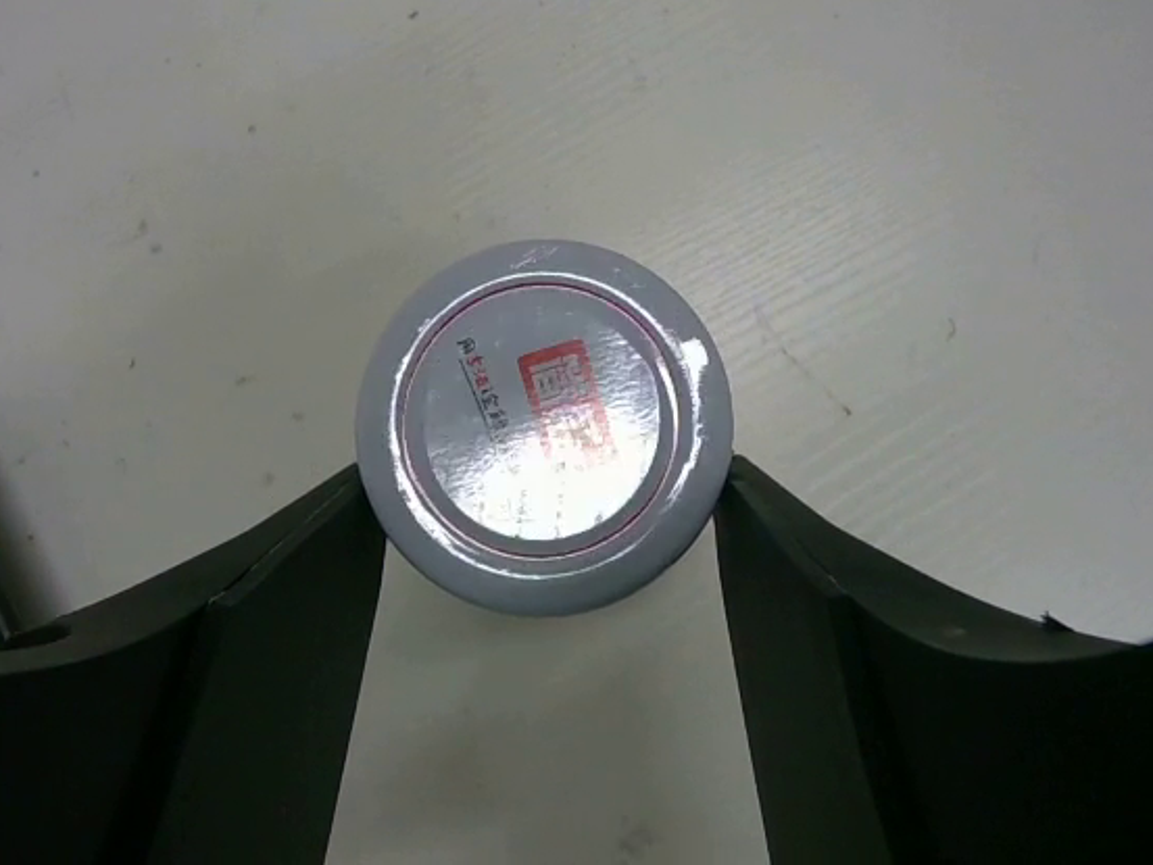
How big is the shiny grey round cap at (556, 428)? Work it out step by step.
Real size ≈ 6.1 cm
Endpoints: (357, 428), (732, 428)
Size in the image = 732 - 357 = 375 px
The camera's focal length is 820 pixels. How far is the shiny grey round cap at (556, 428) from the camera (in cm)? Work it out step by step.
Distance = focal length * real size / size in the image = 820 * 6.1 / 375 = 13.3 cm
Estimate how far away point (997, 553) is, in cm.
21.8
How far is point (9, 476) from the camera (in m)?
0.239
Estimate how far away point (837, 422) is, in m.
0.226
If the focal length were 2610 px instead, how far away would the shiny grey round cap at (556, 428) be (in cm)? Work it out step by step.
Distance = focal length * real size / size in the image = 2610 * 6.1 / 375 = 42.5 cm
